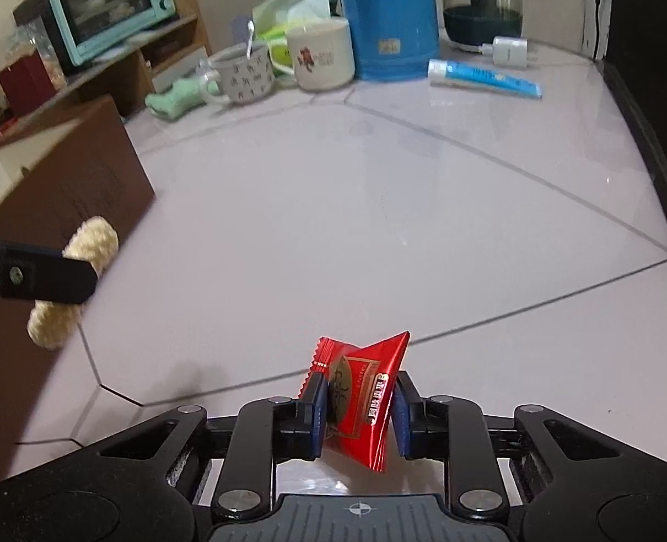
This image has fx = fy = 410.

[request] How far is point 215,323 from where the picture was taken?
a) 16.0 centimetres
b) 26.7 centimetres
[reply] b) 26.7 centimetres
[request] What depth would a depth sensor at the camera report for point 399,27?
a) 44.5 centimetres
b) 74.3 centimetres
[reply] a) 44.5 centimetres
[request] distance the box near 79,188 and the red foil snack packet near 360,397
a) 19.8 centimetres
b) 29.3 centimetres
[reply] b) 29.3 centimetres
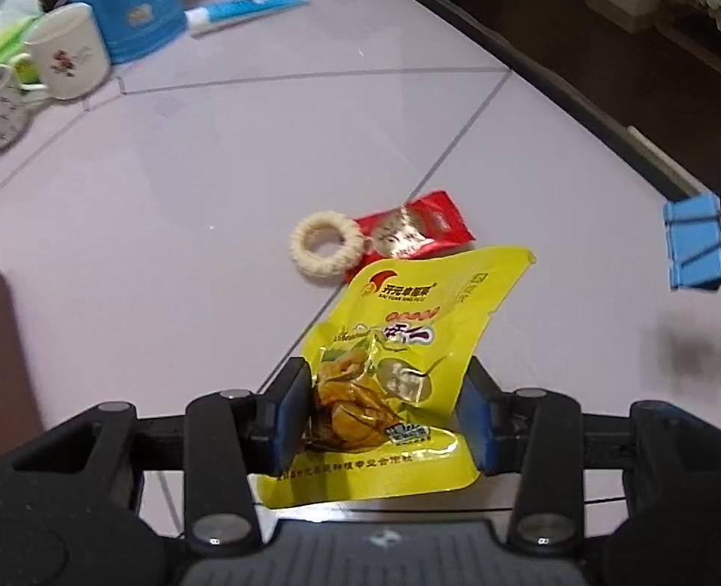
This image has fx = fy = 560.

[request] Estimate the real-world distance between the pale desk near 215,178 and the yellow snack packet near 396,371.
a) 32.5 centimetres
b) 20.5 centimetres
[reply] a) 32.5 centimetres
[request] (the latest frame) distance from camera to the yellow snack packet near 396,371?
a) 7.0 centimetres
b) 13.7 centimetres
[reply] b) 13.7 centimetres
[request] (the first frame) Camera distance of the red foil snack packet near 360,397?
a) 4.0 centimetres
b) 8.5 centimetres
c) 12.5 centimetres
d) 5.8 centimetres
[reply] c) 12.5 centimetres
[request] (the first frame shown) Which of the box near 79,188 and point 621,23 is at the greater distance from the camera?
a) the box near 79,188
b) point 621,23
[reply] b) point 621,23
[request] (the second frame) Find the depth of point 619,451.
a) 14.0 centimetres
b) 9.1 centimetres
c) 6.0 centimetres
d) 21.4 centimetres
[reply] b) 9.1 centimetres
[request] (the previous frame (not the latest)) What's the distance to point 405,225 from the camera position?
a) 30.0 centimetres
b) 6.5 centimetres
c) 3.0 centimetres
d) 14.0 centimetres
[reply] a) 30.0 centimetres
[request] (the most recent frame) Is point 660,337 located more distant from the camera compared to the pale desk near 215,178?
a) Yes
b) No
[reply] b) No
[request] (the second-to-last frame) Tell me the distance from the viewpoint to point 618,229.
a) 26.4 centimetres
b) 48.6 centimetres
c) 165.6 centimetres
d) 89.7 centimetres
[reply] a) 26.4 centimetres
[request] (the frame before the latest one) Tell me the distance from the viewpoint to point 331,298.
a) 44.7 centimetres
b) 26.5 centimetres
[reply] b) 26.5 centimetres
